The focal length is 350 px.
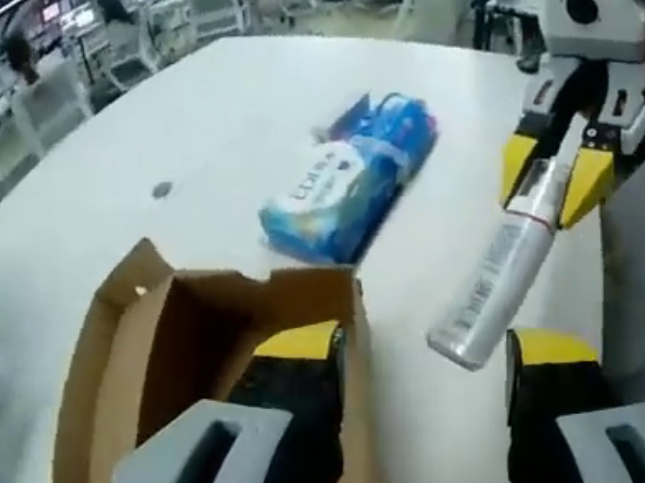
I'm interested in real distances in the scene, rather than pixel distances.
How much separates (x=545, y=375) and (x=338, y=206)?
10.70 inches

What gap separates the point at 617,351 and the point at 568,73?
0.242m

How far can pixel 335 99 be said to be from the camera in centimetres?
61.1

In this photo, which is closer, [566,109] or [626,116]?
[626,116]

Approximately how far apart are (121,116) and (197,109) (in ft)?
0.908

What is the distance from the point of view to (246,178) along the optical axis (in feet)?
1.606

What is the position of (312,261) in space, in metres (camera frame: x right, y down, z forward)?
(-0.011, 0.021, 0.366)

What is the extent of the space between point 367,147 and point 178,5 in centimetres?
390.1

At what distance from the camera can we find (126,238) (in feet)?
1.479

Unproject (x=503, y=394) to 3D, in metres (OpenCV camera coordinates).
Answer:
(0.137, 0.133, 0.241)

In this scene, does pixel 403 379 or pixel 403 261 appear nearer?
pixel 403 379

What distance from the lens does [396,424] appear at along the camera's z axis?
9.77 inches

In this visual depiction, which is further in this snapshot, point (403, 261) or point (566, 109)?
point (403, 261)

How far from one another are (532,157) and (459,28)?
261.6 cm

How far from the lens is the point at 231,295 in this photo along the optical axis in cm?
28.3

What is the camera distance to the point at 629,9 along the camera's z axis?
0.112 metres

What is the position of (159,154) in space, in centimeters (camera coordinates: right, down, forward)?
(-31.1, -14.3, 58.7)

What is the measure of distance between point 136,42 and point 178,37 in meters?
1.511

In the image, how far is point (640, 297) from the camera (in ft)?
0.691

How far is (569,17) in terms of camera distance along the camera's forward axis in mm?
144

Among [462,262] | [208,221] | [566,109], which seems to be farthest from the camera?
[208,221]

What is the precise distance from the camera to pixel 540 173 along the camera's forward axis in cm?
16.2

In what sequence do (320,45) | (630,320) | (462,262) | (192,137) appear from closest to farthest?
(630,320), (462,262), (192,137), (320,45)
